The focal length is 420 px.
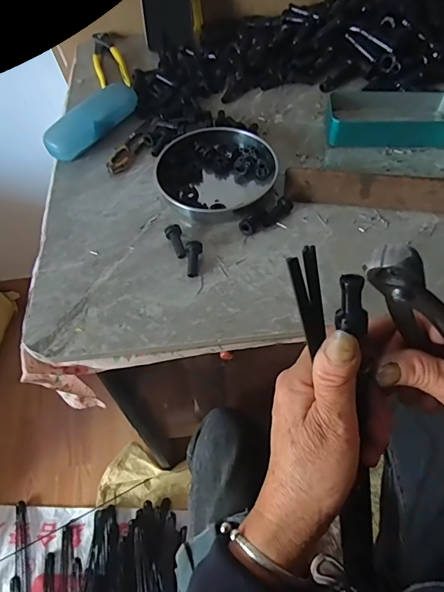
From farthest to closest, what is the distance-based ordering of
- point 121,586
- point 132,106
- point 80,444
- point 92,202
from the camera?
point 80,444
point 121,586
point 132,106
point 92,202

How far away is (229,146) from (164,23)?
31.9 centimetres

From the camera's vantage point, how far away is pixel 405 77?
59.9cm

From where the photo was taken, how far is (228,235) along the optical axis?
46.4 cm

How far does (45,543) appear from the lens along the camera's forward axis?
100.4 centimetres

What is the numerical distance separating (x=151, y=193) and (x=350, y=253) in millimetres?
242

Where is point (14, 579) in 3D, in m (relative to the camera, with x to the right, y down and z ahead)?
(-0.474, 0.647, 0.953)

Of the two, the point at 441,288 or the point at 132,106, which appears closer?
the point at 441,288

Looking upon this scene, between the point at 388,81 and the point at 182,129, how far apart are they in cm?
30.6

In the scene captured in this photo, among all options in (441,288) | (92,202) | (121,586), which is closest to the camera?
(441,288)

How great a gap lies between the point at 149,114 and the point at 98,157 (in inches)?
4.16

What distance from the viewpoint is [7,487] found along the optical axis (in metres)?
1.08

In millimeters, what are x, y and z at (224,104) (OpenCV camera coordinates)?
(4, -282, 616)

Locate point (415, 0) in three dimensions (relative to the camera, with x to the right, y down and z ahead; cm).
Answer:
(30.7, -47.0, 66.4)

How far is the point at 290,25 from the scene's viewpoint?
691 mm

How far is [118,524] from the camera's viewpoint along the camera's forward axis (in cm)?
98.3

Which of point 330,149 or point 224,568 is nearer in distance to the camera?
point 224,568

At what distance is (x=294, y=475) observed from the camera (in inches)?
9.33

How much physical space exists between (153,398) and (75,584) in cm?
43.7

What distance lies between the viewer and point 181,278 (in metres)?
0.43

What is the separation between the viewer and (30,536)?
3.322 ft

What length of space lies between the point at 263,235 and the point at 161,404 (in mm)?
728

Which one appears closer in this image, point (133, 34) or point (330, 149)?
point (330, 149)
